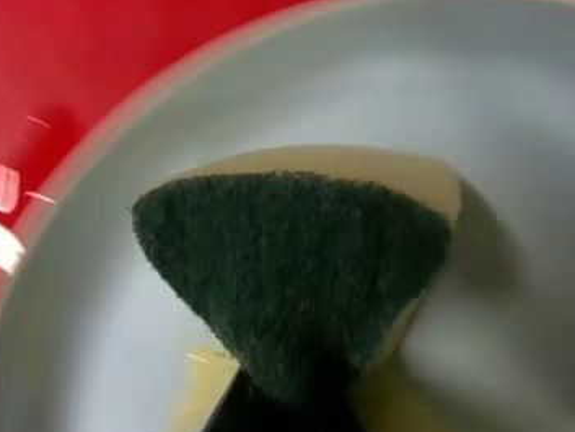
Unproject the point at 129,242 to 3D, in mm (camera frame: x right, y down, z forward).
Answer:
(-33, 5, 112)

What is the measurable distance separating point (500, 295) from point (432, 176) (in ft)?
0.095

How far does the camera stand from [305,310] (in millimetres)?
86

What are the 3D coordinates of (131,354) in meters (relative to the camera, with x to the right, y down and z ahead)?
(-0.033, 0.029, 0.112)

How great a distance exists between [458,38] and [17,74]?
0.319 ft

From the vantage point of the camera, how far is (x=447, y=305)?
11.2 centimetres

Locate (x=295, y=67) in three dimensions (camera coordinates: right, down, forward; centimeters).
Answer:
(0.2, -3.2, 11.3)

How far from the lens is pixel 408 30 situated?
0.372 ft

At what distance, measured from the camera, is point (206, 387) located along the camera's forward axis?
112 millimetres

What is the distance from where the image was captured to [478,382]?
11.1cm

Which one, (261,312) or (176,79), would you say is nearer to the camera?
(261,312)

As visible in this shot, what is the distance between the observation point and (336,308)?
86 millimetres

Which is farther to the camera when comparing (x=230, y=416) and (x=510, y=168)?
(x=510, y=168)

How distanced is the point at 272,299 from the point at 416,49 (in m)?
0.064

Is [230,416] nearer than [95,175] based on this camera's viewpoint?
Yes

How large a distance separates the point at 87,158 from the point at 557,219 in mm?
102

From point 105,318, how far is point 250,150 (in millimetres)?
46

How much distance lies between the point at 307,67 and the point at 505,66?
43 mm

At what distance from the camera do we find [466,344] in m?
0.111

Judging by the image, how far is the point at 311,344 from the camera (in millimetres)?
86

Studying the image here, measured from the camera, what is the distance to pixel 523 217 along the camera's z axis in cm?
11.2
